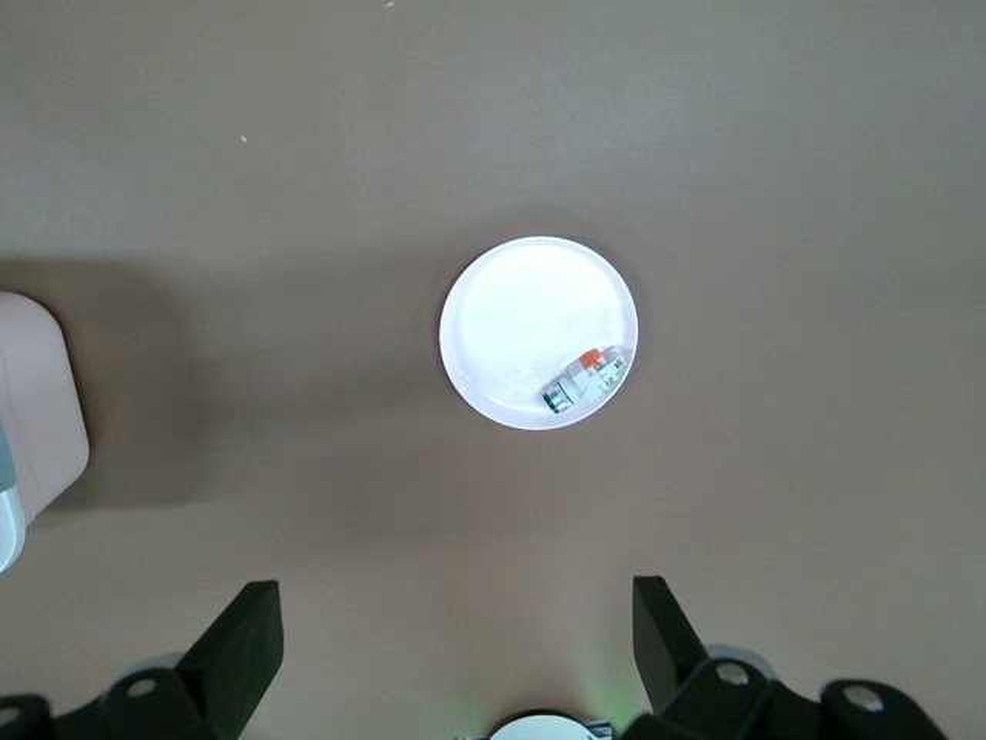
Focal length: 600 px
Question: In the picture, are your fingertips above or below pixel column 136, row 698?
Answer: Above

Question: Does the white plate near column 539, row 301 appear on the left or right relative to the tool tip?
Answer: Right

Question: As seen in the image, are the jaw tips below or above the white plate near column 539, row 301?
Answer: Below

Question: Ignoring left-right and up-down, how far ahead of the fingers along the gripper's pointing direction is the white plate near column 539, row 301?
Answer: About 407 mm

